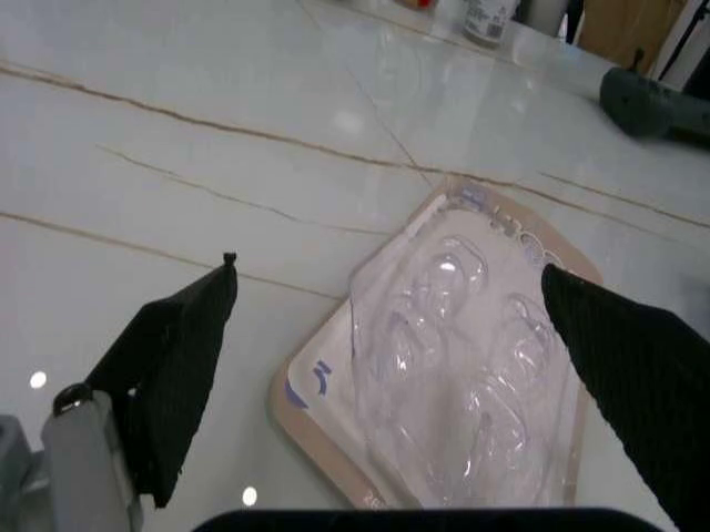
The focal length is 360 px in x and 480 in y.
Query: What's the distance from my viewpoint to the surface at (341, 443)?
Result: 0.13 m
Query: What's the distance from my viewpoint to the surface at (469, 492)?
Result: 0.13 m
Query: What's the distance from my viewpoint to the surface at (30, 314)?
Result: 0.14 m
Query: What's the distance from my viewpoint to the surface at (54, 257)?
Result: 0.15 m
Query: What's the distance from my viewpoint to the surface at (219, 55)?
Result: 0.30 m
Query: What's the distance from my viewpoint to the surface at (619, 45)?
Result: 1.65 m
